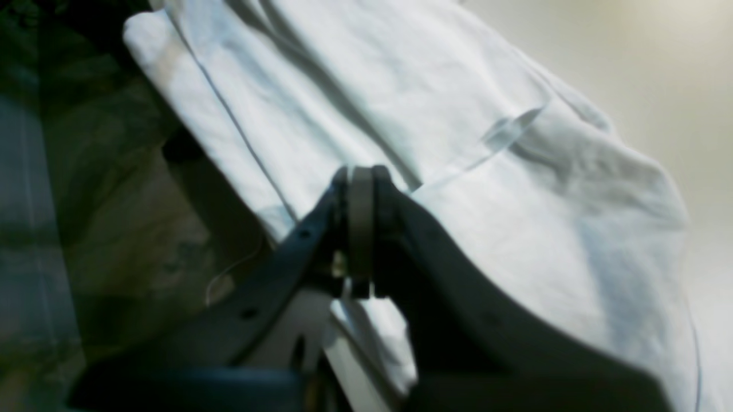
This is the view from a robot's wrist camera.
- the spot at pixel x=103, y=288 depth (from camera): 104cm.
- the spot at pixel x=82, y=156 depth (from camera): 120cm.
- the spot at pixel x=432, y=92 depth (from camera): 22cm.
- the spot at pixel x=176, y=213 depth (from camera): 104cm.
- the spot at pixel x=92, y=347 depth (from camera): 100cm.
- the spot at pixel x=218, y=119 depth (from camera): 25cm.
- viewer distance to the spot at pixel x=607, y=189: 18cm.
